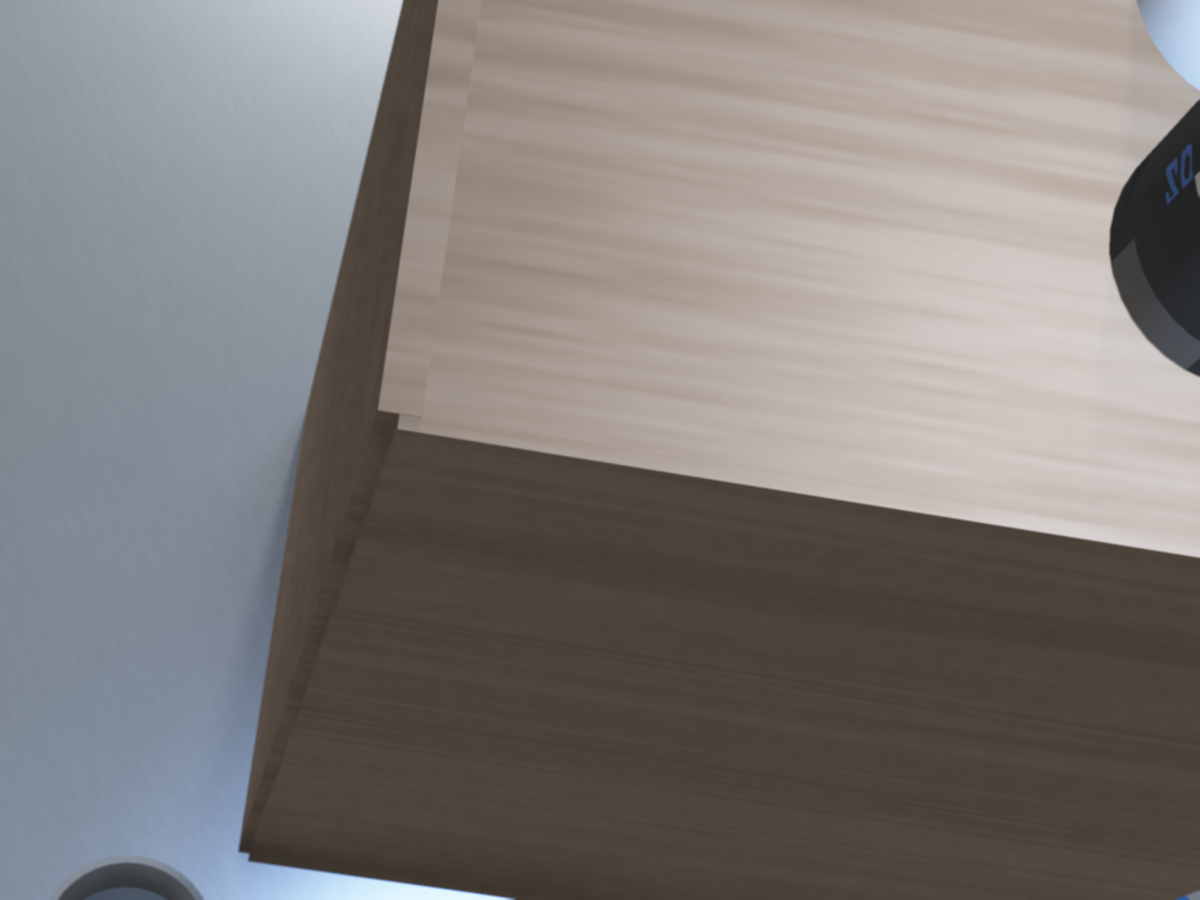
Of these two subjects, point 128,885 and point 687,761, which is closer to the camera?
point 687,761

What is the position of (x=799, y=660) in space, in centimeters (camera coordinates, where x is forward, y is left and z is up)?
(88.2, -5.6, -5.9)

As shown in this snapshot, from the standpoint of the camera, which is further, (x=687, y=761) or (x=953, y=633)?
(x=687, y=761)

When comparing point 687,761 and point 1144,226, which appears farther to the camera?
point 687,761

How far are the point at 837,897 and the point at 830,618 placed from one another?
19.02 inches

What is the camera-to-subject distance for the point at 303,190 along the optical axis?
1.484m

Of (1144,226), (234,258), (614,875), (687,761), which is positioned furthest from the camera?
(234,258)

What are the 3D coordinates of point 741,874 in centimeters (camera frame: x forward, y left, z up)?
(126.3, -5.7, -17.1)

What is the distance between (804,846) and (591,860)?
12.6 cm

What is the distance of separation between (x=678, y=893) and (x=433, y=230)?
662 mm

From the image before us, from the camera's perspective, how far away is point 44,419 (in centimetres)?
143.6

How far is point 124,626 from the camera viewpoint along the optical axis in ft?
4.648

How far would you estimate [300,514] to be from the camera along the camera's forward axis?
1250 mm

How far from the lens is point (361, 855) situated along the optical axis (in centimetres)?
133.9

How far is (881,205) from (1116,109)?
0.065 metres

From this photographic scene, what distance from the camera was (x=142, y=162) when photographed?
147.5cm

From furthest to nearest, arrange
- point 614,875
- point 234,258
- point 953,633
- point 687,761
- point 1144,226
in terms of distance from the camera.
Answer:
point 234,258 → point 614,875 → point 687,761 → point 953,633 → point 1144,226

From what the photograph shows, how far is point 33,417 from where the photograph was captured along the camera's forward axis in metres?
1.435

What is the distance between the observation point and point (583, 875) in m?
1.317

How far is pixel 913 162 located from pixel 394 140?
18.7 centimetres

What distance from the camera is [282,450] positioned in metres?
1.449

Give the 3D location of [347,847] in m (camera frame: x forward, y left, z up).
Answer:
(1.322, 0.107, -0.168)

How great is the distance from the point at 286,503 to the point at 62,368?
12.1cm
